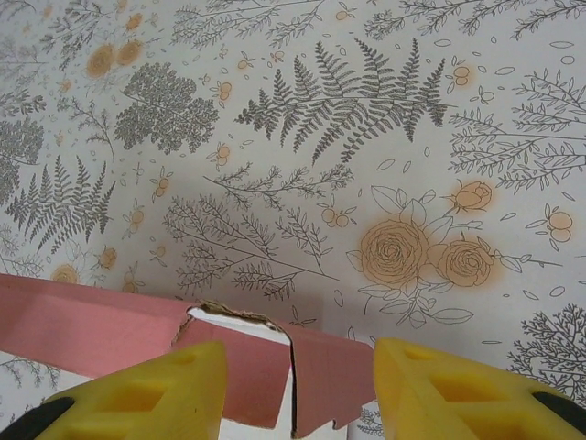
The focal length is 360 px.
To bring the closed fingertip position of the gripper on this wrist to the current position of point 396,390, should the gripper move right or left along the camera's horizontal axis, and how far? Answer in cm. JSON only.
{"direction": "right", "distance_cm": 2.0}

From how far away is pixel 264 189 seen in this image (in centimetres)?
26.5

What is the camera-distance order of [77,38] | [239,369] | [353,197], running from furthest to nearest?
[77,38] > [353,197] > [239,369]

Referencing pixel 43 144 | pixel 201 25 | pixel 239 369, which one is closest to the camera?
pixel 239 369

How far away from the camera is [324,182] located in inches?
9.76

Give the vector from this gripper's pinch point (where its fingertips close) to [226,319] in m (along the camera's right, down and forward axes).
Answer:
(-0.021, -0.007, 0.009)

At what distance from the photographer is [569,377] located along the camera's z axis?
17.3cm

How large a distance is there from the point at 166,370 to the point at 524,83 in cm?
24.4

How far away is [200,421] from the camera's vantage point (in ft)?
0.233

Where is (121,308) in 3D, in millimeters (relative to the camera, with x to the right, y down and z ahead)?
(-56, 29, 115)

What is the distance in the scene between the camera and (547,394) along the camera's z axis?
0.205ft

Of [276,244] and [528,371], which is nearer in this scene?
[528,371]

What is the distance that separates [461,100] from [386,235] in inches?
3.86

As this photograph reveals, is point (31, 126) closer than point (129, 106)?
No

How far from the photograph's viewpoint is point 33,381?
1.005 feet

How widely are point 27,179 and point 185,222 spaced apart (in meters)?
0.228

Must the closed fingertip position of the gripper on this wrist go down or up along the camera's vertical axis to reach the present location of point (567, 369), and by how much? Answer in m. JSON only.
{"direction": "down", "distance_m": 0.038}

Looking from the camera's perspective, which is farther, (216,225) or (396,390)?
(216,225)

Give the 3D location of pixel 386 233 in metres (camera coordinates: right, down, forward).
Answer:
(0.057, 0.008, 0.223)

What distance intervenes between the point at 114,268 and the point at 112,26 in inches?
10.75

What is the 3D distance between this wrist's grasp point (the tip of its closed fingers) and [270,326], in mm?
12

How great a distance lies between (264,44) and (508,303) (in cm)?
26.2

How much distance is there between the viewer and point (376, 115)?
0.804 feet

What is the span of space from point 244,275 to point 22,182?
0.300m

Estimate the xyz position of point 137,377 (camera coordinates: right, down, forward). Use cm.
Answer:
(-3.2, 3.1, 7.1)

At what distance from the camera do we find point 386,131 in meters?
0.239

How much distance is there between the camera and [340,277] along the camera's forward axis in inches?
8.97
